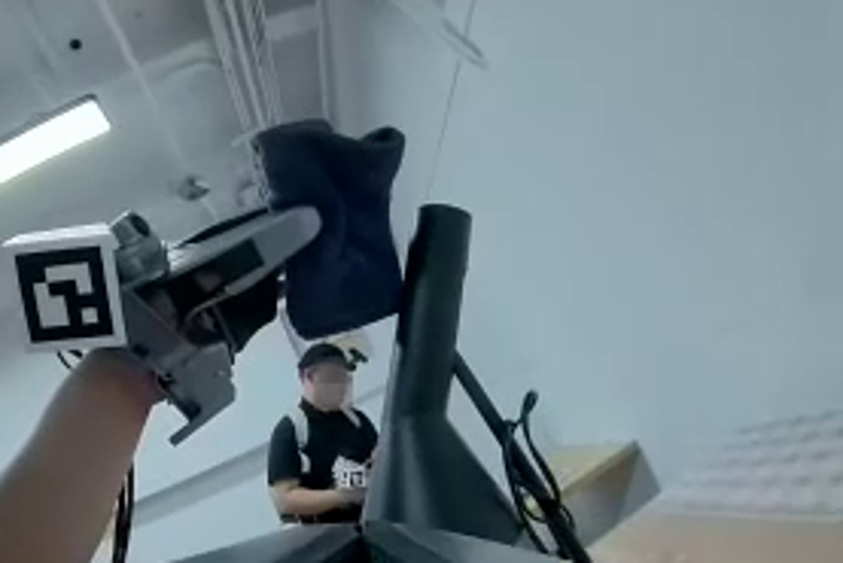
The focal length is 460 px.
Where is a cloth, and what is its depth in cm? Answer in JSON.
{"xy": [342, 284], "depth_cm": 31.6}
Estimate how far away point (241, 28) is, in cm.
201.6
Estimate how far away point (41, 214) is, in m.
2.58
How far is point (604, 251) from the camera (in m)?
1.24
